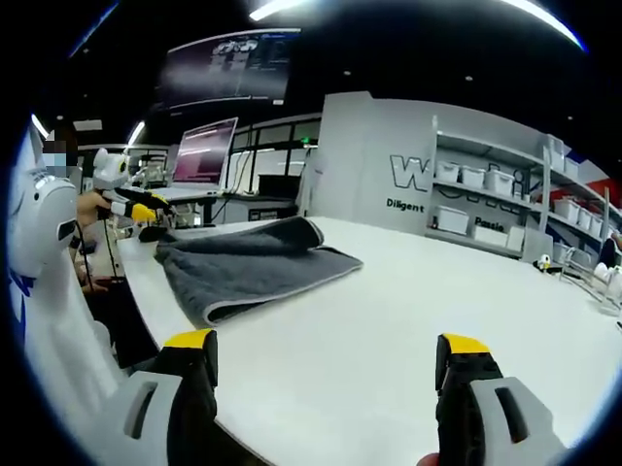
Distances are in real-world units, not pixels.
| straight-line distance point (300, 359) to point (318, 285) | 6.9 inches |
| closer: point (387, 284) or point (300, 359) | point (300, 359) |
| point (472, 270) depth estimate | 20.7 inches |
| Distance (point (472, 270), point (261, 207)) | 93.9 inches |
